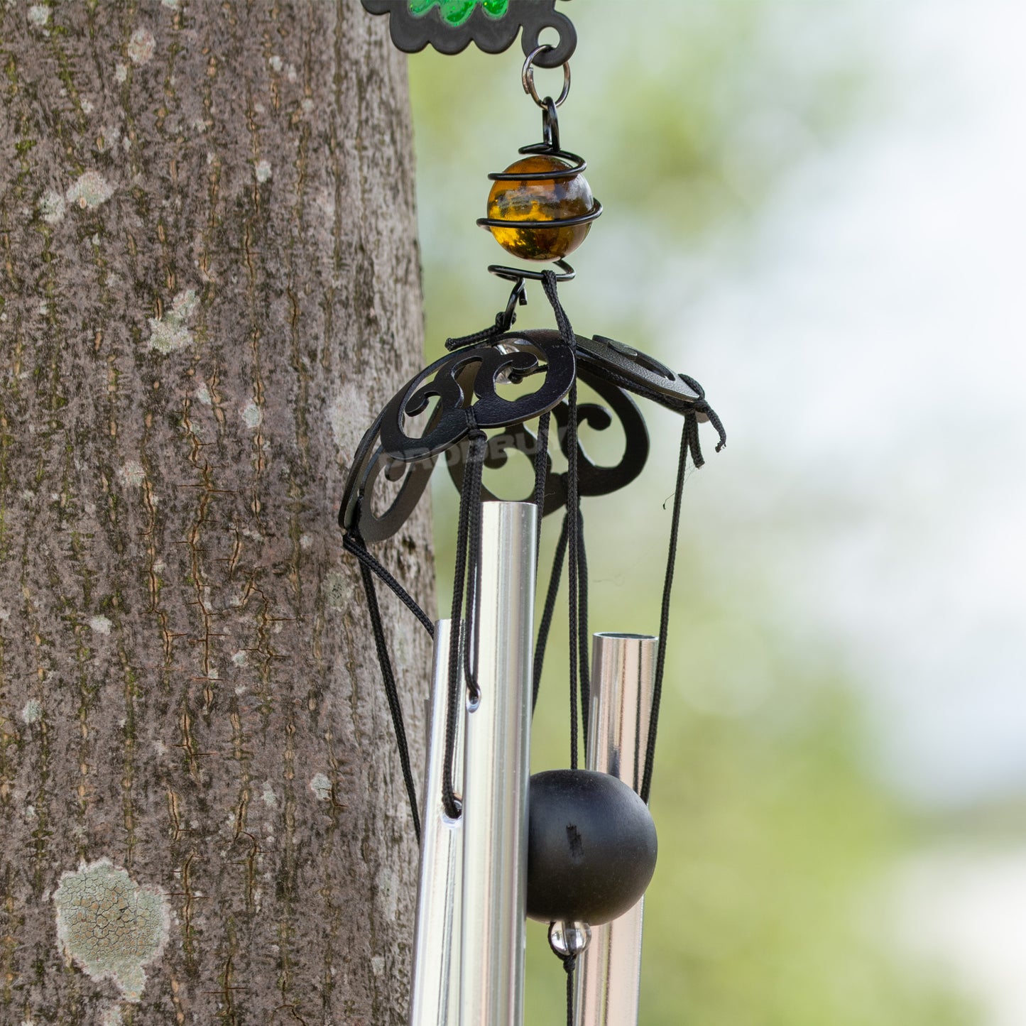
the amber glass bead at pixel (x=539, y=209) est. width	2.1 cm
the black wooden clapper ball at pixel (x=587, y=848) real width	2.8 cm
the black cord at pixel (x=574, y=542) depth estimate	33.2 cm
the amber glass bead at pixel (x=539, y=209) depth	33.1 cm
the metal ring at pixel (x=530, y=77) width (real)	1.2 cm
